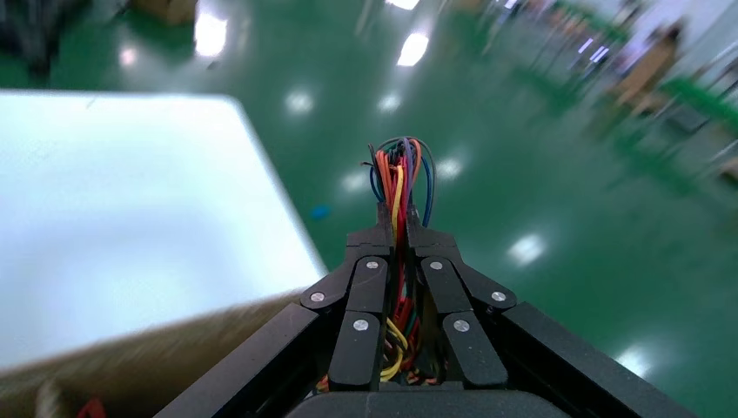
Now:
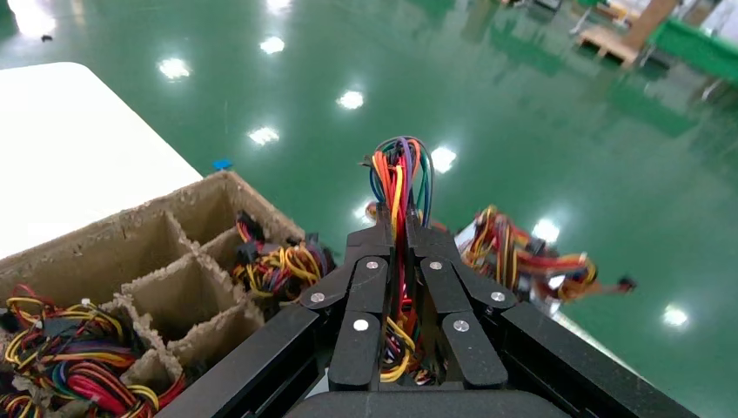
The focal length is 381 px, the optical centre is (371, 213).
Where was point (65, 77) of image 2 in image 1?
[214, 111]
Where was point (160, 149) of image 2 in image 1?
[275, 203]
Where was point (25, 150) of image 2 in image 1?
[158, 175]
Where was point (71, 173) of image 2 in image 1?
[188, 209]
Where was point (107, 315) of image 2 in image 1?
out of view
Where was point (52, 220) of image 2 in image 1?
[156, 256]
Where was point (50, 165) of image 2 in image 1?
[173, 196]
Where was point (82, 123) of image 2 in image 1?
[213, 159]
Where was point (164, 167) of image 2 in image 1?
[273, 223]
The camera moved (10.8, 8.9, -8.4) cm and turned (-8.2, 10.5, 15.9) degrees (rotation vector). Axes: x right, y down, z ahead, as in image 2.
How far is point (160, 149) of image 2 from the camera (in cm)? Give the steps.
Match in image 1: (275, 203)
Lens distortion: small
With the camera's turn undone = (275, 203) rotated by (8.2, -10.5, -15.9) degrees = (189, 185)
Disparity in y = 185 - 149 = 36 px
Pixels from centre = 185 - 213 = -28 px
Depth = (focal length * move down - pixels from centre * move ahead) / disparity = (381 * 8.9 - (-28) * (-8.4)) / 36 = (3390.9 - 235.2) / 36 = 3155.7 / 36 = 87.7 cm
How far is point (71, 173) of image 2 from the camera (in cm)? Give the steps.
Match in image 1: (188, 209)
Lens distortion: small
With the camera's turn undone = (188, 209) rotated by (8.2, -10.5, -15.9) degrees = (92, 218)
Disparity in y = 218 - 173 = 45 px
Pixels from centre = 218 - 213 = 5 px
Depth = (focal length * move down - pixels from centre * move ahead) / disparity = (381 * 8.9 - 5 * (-8.4)) / 45 = (3390.9 - (-42)) / 45 = 3432.9 / 45 = 76.3 cm
